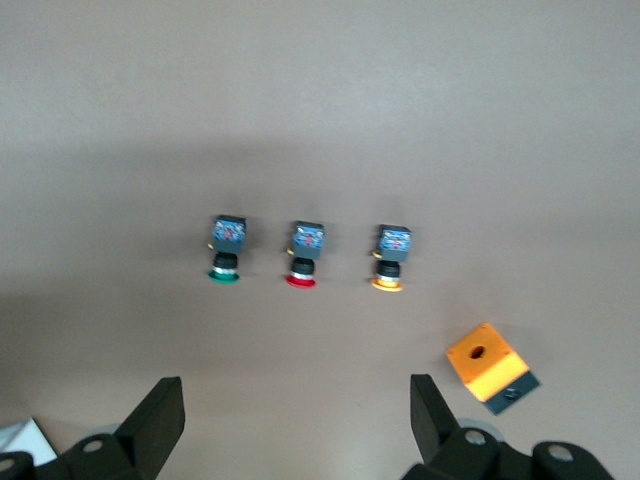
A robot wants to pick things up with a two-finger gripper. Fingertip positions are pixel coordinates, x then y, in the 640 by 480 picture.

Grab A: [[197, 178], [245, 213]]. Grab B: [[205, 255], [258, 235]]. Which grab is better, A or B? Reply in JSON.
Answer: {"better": "B", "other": "finger_hits_object"}

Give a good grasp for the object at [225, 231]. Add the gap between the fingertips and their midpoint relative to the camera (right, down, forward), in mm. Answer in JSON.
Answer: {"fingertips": [[203, 243], [252, 250]], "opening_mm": 59, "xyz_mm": [-115, 6, 472]}

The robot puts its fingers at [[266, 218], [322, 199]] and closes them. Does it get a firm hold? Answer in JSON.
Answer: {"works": false, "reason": "misses"}

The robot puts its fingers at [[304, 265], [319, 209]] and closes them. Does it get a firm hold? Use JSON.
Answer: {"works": true}

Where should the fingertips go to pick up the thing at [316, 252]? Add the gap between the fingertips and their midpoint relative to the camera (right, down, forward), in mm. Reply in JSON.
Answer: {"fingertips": [[284, 232], [329, 243]], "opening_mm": 56, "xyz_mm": [-18, -4, 473]}

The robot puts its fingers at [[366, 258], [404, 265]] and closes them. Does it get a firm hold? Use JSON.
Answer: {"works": true}

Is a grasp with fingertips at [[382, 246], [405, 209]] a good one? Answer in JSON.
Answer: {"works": false, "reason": "finger_hits_object"}

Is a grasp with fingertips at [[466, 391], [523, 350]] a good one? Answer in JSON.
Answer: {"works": true}

